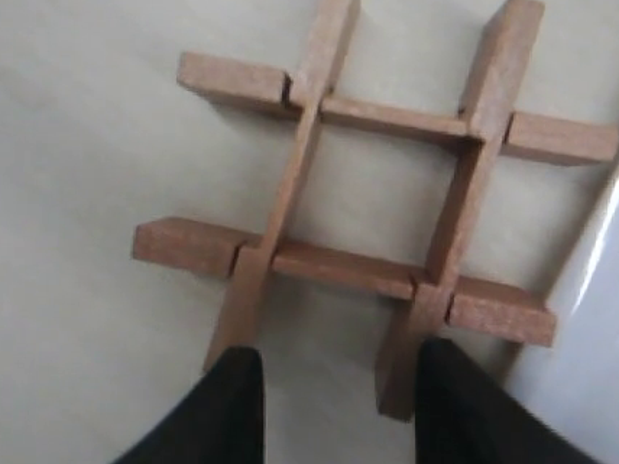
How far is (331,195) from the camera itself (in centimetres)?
14.8

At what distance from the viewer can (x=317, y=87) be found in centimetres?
12.5

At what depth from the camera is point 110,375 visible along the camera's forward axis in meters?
0.152

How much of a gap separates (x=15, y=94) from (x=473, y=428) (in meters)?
0.115

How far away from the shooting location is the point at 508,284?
0.485ft

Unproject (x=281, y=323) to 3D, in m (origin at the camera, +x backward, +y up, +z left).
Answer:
(-0.150, -0.019, 0.006)

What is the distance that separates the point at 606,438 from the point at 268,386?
0.233 ft

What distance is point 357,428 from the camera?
15.1cm

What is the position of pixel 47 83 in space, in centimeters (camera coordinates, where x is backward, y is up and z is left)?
(-14.9, 3.1, 5.4)

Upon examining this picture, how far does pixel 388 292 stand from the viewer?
0.128 m

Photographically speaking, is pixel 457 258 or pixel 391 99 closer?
pixel 457 258

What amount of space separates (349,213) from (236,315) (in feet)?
0.114

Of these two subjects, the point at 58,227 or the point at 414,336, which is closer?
the point at 414,336

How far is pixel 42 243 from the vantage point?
15.1 centimetres

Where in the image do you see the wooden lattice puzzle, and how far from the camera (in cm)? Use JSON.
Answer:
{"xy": [356, 200], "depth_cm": 14.8}

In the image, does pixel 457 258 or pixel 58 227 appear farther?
pixel 58 227

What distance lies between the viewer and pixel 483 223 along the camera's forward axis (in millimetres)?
147

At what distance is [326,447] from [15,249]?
0.078 metres
